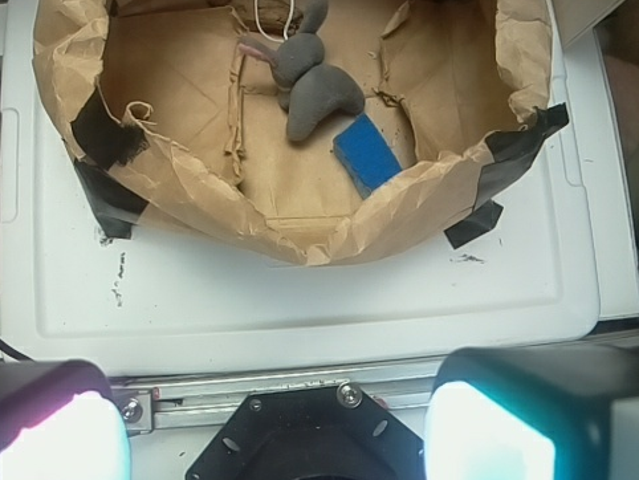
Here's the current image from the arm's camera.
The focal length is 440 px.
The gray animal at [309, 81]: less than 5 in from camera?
No.
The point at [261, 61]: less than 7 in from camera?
No.
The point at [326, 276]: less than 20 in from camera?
Yes.
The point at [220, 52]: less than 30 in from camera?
Yes.
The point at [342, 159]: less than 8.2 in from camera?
No.
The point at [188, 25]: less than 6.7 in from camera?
No.
